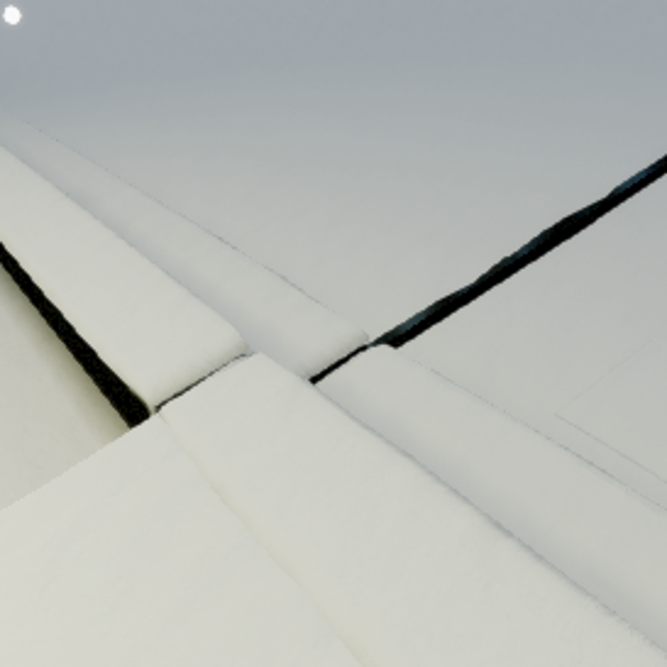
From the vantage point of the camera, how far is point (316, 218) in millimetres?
3335

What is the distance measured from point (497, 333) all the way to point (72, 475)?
1313 millimetres

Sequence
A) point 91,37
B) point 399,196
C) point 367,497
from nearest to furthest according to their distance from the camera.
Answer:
point 367,497 → point 399,196 → point 91,37

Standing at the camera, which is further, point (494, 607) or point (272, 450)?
point (272, 450)

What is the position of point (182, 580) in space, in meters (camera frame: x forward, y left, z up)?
(1.65, 0.32, -0.49)

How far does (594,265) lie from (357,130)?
1.76 m

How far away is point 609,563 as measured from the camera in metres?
1.71

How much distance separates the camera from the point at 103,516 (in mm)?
1819

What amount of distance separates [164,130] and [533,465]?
358cm

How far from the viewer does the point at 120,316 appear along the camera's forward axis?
246cm

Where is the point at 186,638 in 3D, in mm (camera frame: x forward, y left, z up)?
(1544, 283, -560)

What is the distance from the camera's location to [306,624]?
4.95 feet

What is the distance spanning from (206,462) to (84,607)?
40cm

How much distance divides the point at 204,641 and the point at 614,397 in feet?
4.09

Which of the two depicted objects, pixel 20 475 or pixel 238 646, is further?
pixel 20 475

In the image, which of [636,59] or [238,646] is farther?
[636,59]

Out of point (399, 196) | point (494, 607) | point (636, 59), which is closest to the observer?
point (494, 607)

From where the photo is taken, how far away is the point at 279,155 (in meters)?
3.99

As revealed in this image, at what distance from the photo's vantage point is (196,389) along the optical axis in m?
2.08

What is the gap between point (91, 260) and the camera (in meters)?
2.78

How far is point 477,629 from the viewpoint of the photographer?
4.62ft

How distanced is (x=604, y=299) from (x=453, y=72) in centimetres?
242

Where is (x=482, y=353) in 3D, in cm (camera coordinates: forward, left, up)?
(244, -44, -4)
